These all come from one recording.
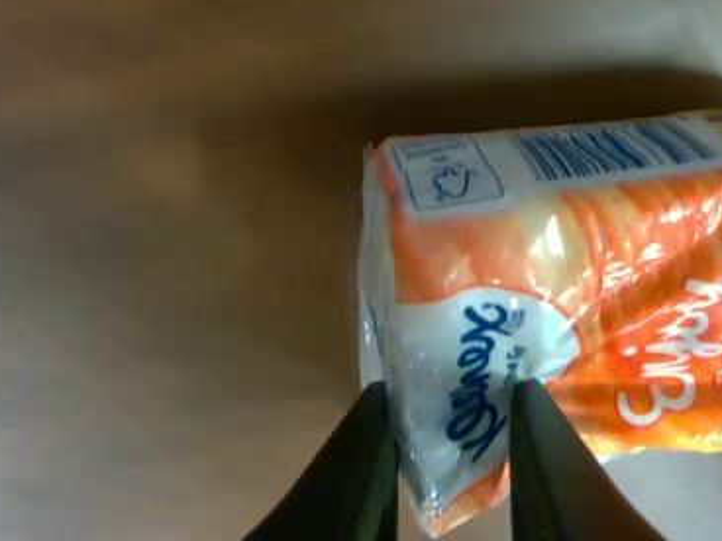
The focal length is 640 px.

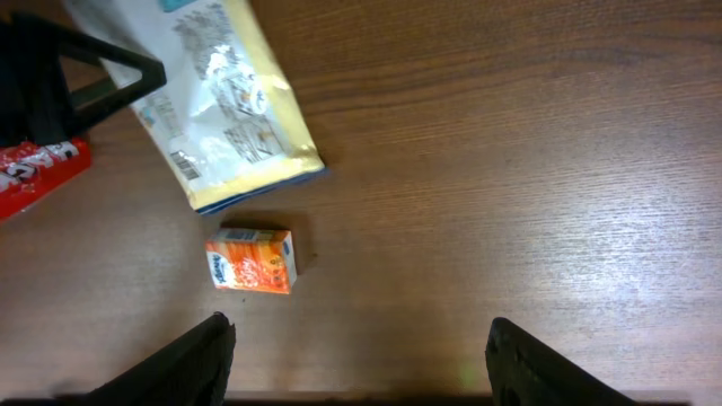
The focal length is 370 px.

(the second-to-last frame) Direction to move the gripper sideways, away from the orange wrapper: left.
